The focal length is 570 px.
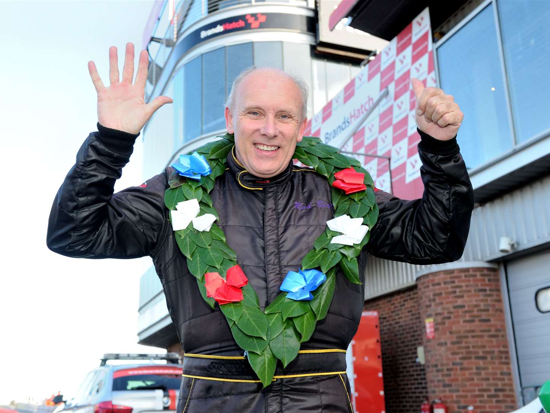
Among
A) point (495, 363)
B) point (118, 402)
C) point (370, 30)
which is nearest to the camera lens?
point (118, 402)

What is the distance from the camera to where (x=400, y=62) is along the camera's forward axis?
1120 cm

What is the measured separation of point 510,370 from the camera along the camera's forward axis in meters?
8.82

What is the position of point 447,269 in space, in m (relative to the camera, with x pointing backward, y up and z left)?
(-9.22, -1.01, -2.78)

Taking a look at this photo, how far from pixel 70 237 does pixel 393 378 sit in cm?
1081

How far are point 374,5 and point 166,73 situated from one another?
13784 millimetres

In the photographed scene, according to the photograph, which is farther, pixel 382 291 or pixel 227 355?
pixel 382 291

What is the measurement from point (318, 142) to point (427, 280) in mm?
7385

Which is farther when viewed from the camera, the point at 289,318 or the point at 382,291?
the point at 382,291

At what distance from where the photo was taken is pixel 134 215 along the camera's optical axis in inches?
83.1

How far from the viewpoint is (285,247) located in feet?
7.10

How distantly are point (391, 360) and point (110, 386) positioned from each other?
689 centimetres

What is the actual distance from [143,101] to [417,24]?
32.5ft

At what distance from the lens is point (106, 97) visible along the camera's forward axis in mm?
2022

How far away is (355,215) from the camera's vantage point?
87.2 inches

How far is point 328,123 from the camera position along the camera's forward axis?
44.6 ft

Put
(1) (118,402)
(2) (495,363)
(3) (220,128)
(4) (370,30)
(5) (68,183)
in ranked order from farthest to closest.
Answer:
(3) (220,128) > (4) (370,30) > (2) (495,363) > (1) (118,402) > (5) (68,183)

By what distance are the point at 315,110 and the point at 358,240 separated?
675 inches

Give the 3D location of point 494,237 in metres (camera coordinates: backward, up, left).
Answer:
(-9.09, -0.49, -3.46)

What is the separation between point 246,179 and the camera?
231 centimetres

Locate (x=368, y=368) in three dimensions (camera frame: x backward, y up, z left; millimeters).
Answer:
(-10622, -2993, -1731)

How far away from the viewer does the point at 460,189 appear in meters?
2.11

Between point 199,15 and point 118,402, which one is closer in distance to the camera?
point 118,402
